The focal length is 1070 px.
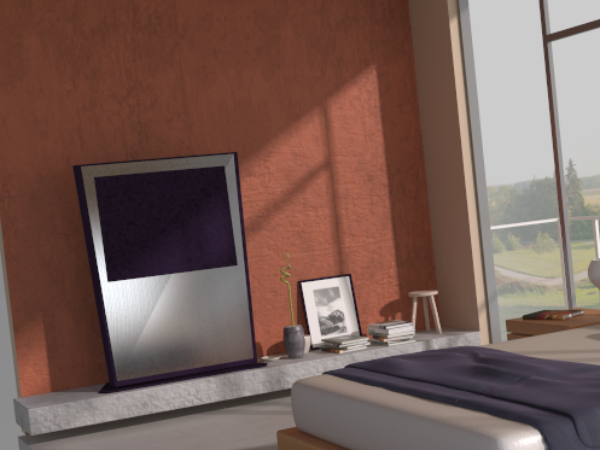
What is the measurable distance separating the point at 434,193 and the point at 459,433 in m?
5.13

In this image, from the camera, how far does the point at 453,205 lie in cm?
863

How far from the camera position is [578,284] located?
81.0ft

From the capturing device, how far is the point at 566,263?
300 inches

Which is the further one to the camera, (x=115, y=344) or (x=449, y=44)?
(x=449, y=44)

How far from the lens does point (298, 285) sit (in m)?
8.46

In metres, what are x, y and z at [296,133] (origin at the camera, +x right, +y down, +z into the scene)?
(-0.03, -0.72, 8.49)

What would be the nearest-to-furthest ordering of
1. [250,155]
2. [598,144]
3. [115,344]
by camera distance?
[115,344] → [250,155] → [598,144]

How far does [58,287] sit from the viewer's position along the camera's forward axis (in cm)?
768

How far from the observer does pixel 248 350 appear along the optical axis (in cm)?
775

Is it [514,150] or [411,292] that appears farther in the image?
[514,150]

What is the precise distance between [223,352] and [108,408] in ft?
3.07

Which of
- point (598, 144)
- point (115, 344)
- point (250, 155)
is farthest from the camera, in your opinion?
point (598, 144)

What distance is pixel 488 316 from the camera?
8494 mm

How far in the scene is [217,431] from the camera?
6991 millimetres

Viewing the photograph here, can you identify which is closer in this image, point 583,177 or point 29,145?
point 29,145

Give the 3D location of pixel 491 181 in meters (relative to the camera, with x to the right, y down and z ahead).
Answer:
(4.49, -1.01, 25.11)

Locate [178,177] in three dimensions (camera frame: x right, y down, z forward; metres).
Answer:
(-0.87, -0.34, 7.66)

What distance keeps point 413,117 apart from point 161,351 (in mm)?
2987

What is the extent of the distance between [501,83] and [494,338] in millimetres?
17272

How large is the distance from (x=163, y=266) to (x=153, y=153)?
94 centimetres

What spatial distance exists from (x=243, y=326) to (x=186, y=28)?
7.54 feet

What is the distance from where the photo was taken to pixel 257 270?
27.3 feet
